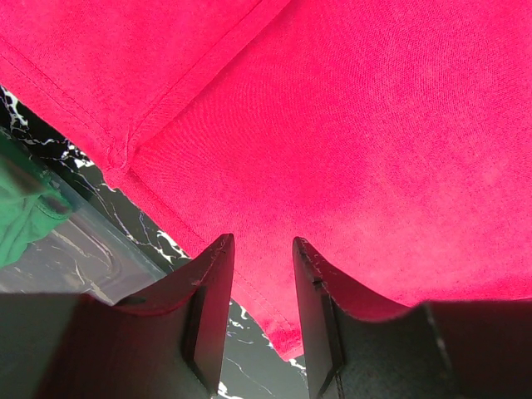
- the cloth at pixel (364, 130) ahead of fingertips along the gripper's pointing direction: 0.030 metres
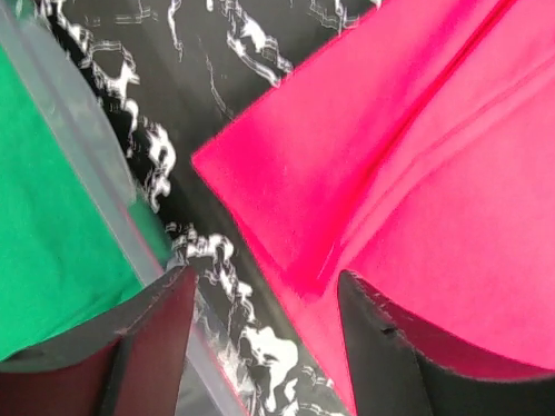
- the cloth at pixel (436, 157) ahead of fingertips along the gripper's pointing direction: 0.106 metres
